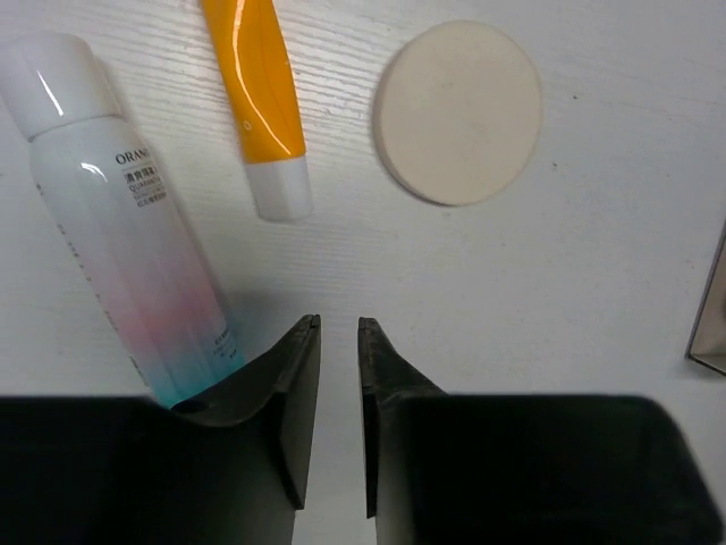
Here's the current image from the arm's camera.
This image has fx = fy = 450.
(1) Please tell me the depth of the point at column 24, row 26 as seen from the camera. Round it. Tell me briefly.
Solution: 7 in.
(2) Looking at this photo, would you say the point at column 346, row 439 is nearer to the camera than the point at column 326, row 36? (Y/N)
Solution: N
(3) What's the camera's distance to the point at column 326, row 23? Round it. Answer in a sentence.
Solution: Its depth is about 8 in.
(4) Could you work out the distance between the point at column 326, row 23 and the point at column 346, row 439? Round it. Answer in a sentence.
Solution: I get 9 in.
(5) Give me the range from the camera to the point at column 598, row 296. Round it. Tell me briefly.
Solution: 11 in from the camera.
